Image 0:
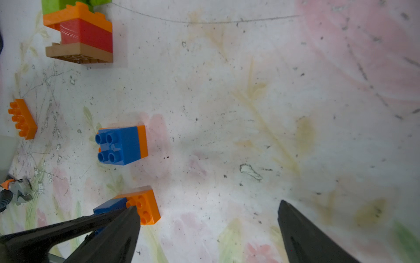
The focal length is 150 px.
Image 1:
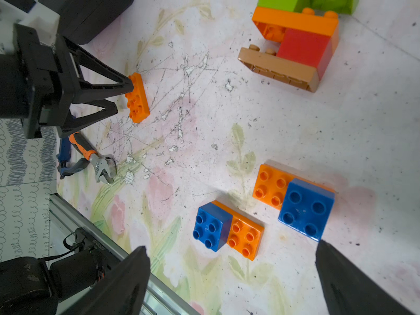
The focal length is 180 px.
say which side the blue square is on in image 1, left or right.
Right.
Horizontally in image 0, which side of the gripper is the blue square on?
Left.
